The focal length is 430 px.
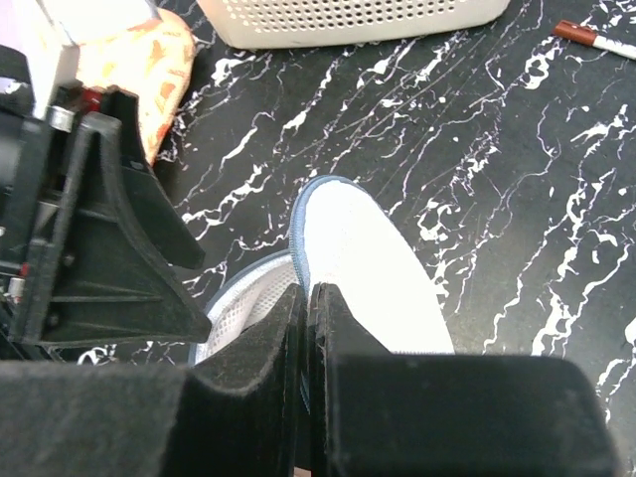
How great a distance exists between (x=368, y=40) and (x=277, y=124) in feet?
0.446

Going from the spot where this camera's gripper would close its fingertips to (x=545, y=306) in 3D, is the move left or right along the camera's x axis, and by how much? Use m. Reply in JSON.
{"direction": "right", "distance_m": 0.195}

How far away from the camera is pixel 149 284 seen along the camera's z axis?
0.204 meters

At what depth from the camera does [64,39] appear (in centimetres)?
18.0

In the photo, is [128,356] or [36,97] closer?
[36,97]

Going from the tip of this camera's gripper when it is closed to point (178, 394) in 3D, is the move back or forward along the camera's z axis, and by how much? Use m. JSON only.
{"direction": "back", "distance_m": 0.118}

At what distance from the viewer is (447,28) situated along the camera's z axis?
45.1 cm

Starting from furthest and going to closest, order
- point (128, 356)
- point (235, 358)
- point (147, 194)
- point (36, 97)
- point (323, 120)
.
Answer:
point (323, 120) → point (128, 356) → point (147, 194) → point (36, 97) → point (235, 358)

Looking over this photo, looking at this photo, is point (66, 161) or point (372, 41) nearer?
point (66, 161)

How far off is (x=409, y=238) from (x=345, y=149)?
0.386 feet

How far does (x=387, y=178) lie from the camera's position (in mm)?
425

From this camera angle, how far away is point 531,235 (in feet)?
1.235

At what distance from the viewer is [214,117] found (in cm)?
49.6

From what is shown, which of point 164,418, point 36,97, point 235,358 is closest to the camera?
point 164,418

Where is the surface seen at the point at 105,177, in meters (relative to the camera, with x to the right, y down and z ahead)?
(-0.084, -0.024, 0.174)

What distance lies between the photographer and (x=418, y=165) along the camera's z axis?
42.1 cm

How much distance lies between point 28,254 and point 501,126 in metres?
0.399

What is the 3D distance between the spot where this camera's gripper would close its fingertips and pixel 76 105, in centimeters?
14.4

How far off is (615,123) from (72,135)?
1.445 ft

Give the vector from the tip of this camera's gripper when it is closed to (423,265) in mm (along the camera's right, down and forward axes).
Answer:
(99, 6, 240)

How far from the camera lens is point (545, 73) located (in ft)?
1.391

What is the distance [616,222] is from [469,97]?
0.594 feet

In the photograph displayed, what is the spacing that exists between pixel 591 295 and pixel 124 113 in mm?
377

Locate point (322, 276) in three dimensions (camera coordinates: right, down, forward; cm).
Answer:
(0.2, 1.4, 15.2)

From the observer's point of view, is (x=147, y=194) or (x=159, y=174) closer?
(x=147, y=194)

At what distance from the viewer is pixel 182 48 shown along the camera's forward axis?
49.3 centimetres

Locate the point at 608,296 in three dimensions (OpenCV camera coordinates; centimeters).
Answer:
(24.2, 4.8, 34.6)
